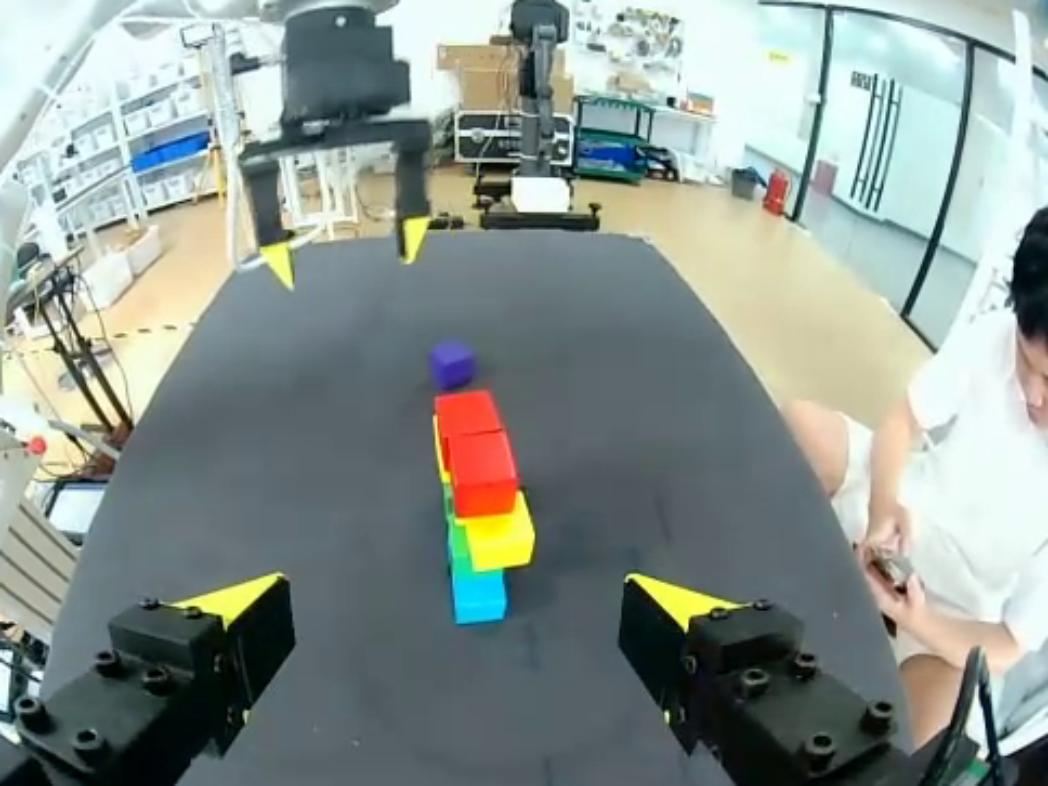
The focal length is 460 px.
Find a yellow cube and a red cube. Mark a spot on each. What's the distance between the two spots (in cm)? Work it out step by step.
Yellow cube: at (499, 540), depth ≈ 22.1 cm
Red cube: at (486, 468), depth ≈ 21.5 cm
Offset across the image ≈ 3.7 cm
Depth offset = 22.1 − 21.5 = 0.6 cm
Straight-line distance = √(offset across the image² + depth offset²) = √(3.7² + 0.6²) = 3.7 cm
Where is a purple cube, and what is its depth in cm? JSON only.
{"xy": [451, 360], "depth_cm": 41.3}
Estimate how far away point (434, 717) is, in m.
0.227
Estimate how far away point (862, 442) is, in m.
0.599
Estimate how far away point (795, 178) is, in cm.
318.1
